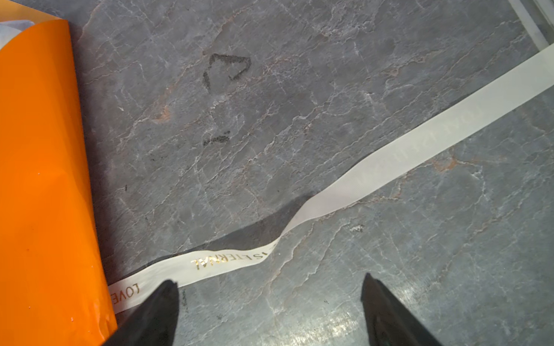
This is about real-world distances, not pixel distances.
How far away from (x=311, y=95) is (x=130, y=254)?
0.730 ft

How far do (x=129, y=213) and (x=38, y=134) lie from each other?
10.1 cm

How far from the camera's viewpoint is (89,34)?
256mm

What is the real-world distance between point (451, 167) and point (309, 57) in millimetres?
145

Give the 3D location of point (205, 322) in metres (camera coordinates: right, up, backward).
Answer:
(-0.065, -0.124, -0.237)

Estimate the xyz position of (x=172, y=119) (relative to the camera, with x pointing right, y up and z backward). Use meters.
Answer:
(-0.103, 0.050, -0.241)

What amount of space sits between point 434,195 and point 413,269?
58mm

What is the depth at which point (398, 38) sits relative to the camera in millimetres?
211

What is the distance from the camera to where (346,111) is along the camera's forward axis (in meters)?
0.218

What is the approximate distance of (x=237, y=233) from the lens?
0.232 metres

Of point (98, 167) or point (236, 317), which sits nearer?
point (236, 317)

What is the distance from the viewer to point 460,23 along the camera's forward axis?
204mm

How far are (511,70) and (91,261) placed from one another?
378 millimetres

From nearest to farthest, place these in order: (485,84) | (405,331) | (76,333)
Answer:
1. (405,331)
2. (485,84)
3. (76,333)

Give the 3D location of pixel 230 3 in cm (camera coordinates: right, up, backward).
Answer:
(-4.6, 15.5, -23.2)

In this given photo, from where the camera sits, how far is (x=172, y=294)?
0.093 m

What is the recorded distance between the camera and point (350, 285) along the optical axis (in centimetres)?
21.9

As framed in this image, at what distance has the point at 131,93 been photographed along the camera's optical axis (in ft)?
0.813

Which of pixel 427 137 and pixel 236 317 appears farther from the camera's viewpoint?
pixel 236 317

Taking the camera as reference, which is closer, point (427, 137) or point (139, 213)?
point (427, 137)

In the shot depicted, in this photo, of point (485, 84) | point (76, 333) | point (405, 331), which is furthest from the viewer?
point (76, 333)

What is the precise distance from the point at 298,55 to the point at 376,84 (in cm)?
7.2

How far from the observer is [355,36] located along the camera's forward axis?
8.50 inches
